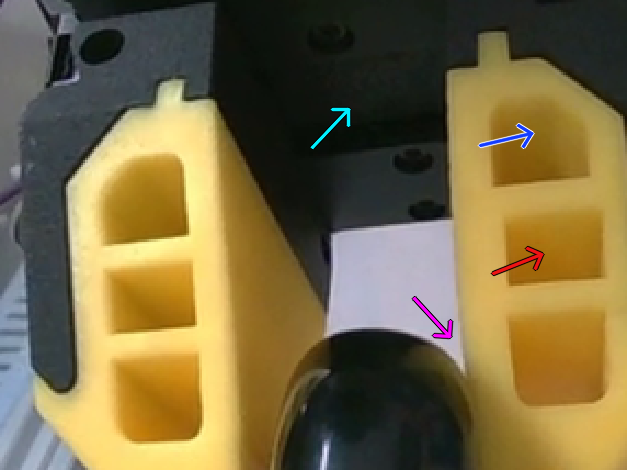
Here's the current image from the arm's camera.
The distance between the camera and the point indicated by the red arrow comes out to 11 cm.
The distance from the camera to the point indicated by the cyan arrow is 15 cm.
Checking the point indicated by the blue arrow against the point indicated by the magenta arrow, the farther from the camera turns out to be the point indicated by the magenta arrow.
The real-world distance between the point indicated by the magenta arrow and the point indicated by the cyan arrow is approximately 28 cm.
